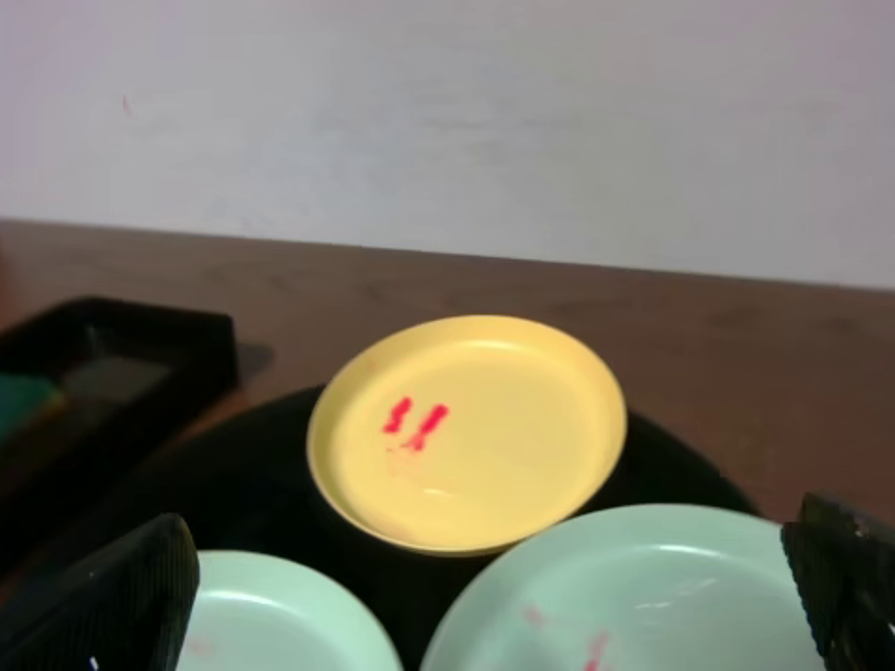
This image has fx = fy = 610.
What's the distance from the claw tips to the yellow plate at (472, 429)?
The fingertips are 27.3 cm from the yellow plate at (472, 429).

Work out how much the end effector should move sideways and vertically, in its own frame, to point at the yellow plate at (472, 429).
Aligning the claw with the yellow plate at (472, 429) in the gripper's frame takes 0.3 cm to the left and 13.4 cm down.

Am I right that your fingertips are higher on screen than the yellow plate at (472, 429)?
No.

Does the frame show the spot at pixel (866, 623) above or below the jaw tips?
The spot at pixel (866, 623) appears below the jaw tips in the frame.

